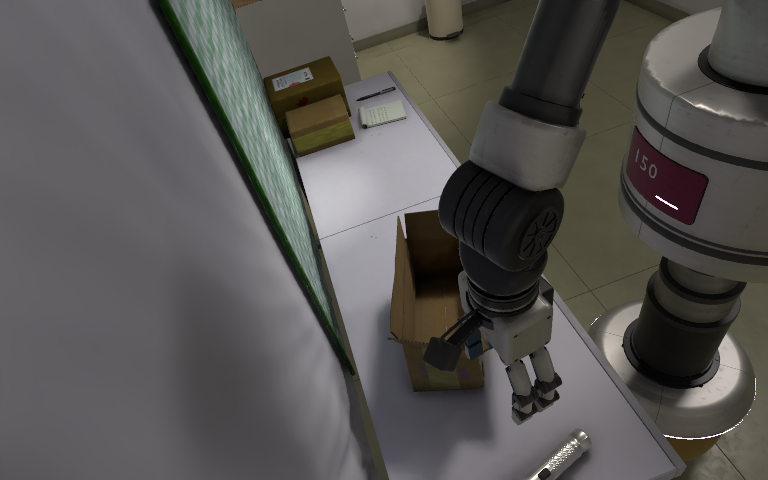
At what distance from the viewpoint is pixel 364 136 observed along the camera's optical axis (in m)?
1.386

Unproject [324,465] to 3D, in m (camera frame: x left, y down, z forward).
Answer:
(0.064, 0.241, 0.510)

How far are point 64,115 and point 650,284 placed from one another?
3.494ft

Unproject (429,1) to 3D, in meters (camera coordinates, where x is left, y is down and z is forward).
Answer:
(-0.309, -1.619, 3.238)

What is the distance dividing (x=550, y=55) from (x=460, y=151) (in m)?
2.205

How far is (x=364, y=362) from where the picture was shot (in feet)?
2.850

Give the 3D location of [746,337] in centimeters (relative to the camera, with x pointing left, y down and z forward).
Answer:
(-114.2, 30.7, 150.3)

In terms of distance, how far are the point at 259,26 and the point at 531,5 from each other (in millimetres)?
2279

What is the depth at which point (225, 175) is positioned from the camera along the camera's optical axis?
1.696ft

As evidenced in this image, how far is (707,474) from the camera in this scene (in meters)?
1.273

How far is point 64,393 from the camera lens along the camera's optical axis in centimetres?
16.3

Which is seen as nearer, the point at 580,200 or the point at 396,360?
the point at 396,360

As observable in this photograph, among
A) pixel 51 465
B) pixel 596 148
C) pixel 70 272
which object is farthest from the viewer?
pixel 596 148

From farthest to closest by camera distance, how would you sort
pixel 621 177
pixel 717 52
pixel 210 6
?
1. pixel 210 6
2. pixel 621 177
3. pixel 717 52

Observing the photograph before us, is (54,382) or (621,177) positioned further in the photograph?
(621,177)

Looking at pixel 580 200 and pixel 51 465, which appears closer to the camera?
pixel 51 465

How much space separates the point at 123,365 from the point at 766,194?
699mm

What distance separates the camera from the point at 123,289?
0.219 metres

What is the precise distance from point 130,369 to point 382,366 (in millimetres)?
679

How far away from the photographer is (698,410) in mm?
1020

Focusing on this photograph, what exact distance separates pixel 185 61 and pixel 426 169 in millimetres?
763

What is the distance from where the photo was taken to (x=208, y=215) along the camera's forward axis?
43.3 cm

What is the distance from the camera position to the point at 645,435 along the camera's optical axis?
69.1 centimetres
